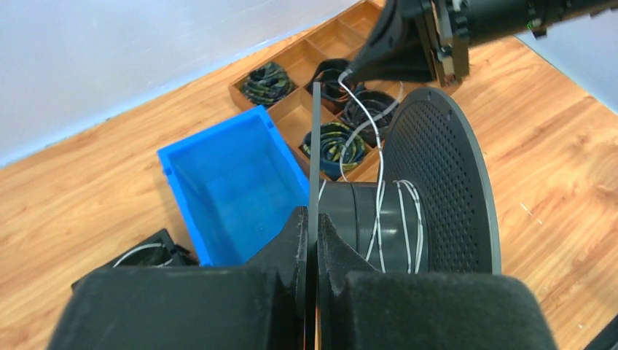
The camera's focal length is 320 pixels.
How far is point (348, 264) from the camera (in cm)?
8.5
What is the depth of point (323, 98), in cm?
50.7
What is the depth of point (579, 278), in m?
0.452
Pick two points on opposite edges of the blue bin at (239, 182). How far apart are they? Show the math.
Real size ≈ 15.0 cm
Opposite edges: (182, 215), (297, 164)
Size in the image = √((297 - 182)² + (215 - 164)²) = 126 px
